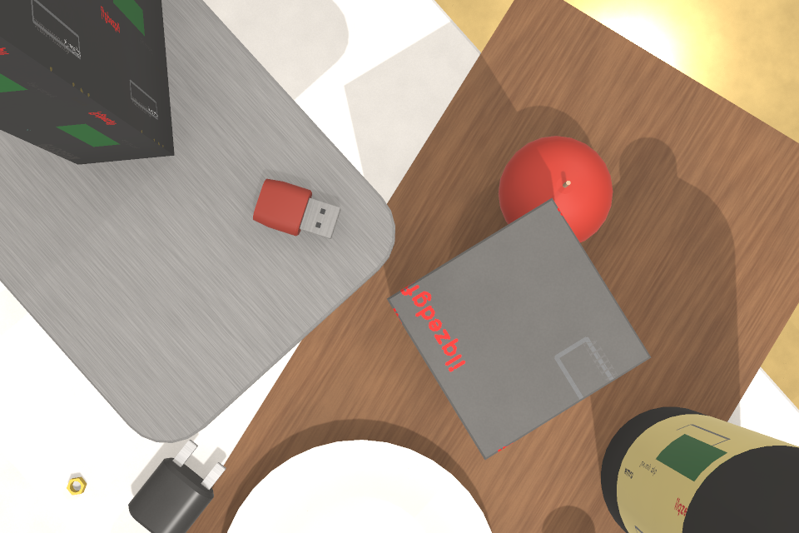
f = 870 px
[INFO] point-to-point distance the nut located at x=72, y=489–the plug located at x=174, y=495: 7.2 cm
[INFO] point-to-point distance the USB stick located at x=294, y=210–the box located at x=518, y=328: 9.7 cm
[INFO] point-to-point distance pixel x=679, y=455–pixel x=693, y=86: 24.4 cm
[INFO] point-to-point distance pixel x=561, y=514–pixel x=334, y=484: 14.1 cm
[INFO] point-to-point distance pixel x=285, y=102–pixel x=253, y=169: 2.8 cm
